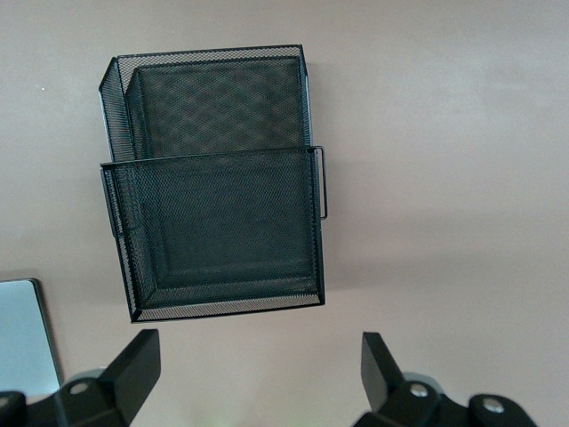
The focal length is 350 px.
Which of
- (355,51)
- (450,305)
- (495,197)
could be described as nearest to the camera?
(355,51)

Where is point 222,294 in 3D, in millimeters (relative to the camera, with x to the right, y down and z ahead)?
(-88, 108, 472)

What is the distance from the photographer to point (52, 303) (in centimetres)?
57.7

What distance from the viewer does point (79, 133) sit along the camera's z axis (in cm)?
52.3

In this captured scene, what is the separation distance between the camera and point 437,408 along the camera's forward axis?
9.8 centimetres

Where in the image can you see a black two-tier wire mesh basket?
(212, 159)

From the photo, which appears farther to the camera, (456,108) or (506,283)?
(506,283)

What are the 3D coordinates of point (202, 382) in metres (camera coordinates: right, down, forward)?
(-0.154, 0.305, 0.624)

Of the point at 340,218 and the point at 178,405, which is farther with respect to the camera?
the point at 178,405

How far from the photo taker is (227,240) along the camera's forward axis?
0.562m

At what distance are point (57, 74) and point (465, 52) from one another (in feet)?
2.030

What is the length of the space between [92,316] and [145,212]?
237mm

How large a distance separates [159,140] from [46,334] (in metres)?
0.388

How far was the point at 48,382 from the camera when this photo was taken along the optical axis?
1.972ft

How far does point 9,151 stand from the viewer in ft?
1.716

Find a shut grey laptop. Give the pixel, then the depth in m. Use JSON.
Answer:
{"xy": [20, 329], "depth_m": 0.577}

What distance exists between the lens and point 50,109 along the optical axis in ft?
1.686

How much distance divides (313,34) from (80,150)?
39.8 cm

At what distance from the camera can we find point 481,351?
640 millimetres
